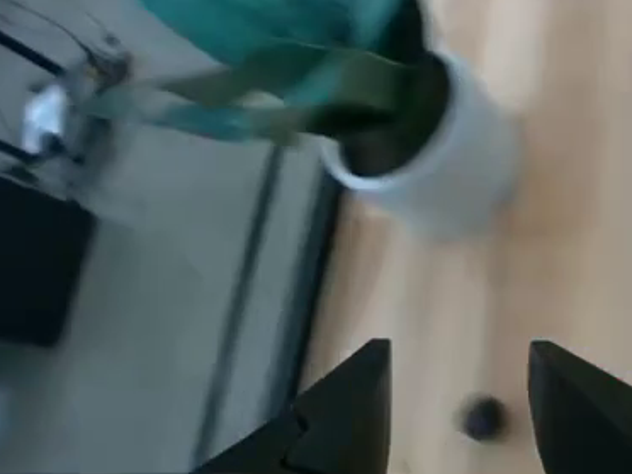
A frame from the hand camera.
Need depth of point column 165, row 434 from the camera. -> ~166.5cm.
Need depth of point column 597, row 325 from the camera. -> ~29.3cm.
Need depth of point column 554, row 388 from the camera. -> ~8.3cm.
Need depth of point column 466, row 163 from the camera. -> ~31.5cm.
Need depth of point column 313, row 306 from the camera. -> ~40.2cm.
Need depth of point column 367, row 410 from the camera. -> ~7.6cm.
